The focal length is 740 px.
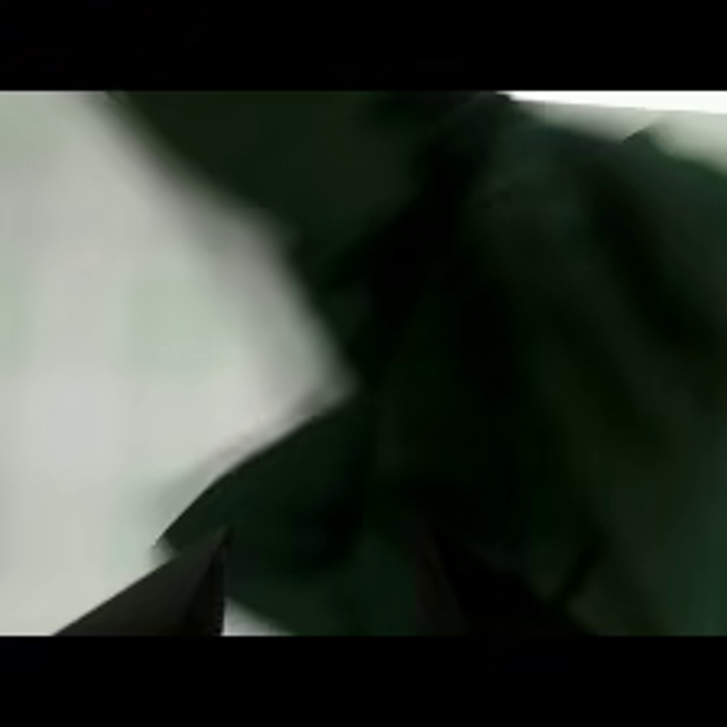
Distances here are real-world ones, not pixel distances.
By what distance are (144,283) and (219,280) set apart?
0.108ft

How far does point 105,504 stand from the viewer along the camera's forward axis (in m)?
0.32

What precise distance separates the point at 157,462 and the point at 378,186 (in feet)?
0.50

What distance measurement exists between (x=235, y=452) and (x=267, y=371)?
3.9 cm

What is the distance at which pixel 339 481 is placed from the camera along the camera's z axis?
0.32 meters

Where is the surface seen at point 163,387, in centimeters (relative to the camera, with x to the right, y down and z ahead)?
(-6.7, -0.7, 32.8)

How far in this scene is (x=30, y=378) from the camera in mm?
322

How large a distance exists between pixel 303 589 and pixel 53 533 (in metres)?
0.11

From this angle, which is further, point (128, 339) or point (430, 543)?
point (128, 339)

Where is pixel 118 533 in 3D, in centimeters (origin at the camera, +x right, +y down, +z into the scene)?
(-8.5, 5.6, 32.1)

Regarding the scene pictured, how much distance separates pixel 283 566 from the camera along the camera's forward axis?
12.51 inches

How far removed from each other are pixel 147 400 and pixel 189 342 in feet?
0.10

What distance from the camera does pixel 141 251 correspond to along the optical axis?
0.33 m

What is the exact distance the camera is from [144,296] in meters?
0.33

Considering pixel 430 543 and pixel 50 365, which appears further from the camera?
pixel 50 365

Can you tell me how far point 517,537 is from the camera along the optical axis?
0.31 metres

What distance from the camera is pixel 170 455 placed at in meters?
0.33

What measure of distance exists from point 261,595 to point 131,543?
0.06 metres

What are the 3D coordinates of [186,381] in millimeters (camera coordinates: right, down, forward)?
(-57, -10, 330)

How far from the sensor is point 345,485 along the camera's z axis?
32.2 cm

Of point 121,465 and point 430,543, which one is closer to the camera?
point 430,543
